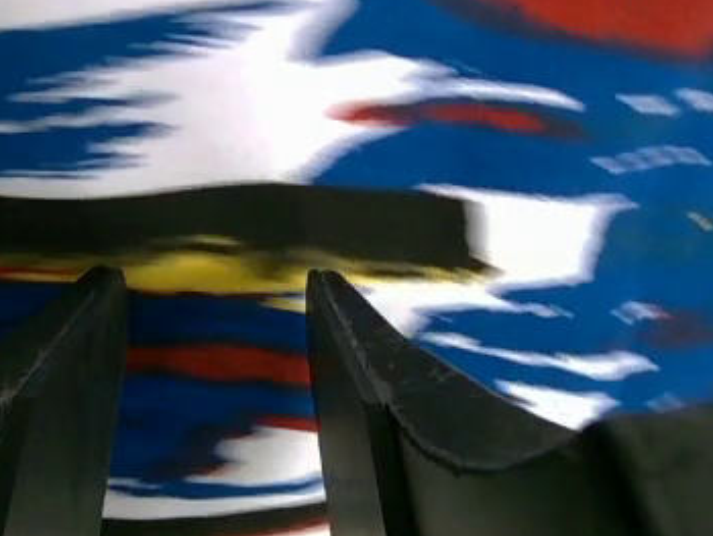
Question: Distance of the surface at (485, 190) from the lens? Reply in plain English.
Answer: It's 16.5cm away.

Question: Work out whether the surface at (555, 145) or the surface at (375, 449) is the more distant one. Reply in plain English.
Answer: Farther: the surface at (555, 145)

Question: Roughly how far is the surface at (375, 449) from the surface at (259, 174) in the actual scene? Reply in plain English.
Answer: They're about 7.8cm apart.

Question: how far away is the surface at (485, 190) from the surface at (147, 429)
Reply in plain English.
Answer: It comes to 8.3cm.

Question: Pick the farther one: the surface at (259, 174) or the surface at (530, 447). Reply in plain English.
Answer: The surface at (259, 174), I'd say.

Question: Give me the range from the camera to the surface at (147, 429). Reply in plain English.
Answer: Its depth is about 15.8cm.

